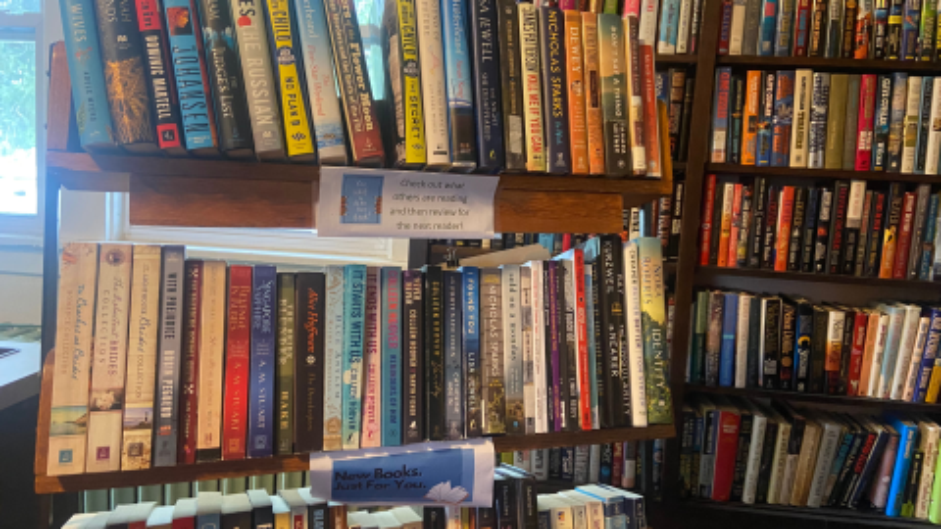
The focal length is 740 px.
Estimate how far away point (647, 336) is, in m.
0.839
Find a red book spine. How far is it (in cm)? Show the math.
Pixel: (191, 363)
Endpoints: (187, 463), (195, 261)
Size in the image = sqrt((195 - 187)^2 + (463 - 261)^2) = 202 px
Real size: about 19.5 cm
Depth = focal length * real size / size in the image = 740 * 19.5 / 202 = 71.4 cm
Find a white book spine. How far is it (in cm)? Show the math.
Pixel: (108, 359)
Endpoints: (102, 471), (116, 245)
Size in the image = sqrt((116 - 102)^2 + (471 - 245)^2) = 226 px
Real size: about 21.0 cm
Depth = focal length * real size / size in the image = 740 * 21.0 / 226 = 68.8 cm
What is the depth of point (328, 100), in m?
0.717
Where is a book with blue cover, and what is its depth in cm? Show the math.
Pixel: (261, 361)
Endpoints: (261, 455), (263, 265)
Size in the image = sqrt((263 - 261)^2 + (455 - 265)^2) = 190 px
Real size: about 18.8 cm
Depth = focal length * real size / size in the image = 740 * 18.8 / 190 = 73.2 cm
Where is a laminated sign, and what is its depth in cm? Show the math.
Pixel: (408, 475)
Endpoints: (310, 477), (493, 473)
Size in the image = sqrt((493 - 310)^2 + (477 - 473)^2) = 183 px
Real size: about 18.7 cm
Depth = focal length * real size / size in the image = 740 * 18.7 / 183 = 75.6 cm
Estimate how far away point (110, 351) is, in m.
0.693
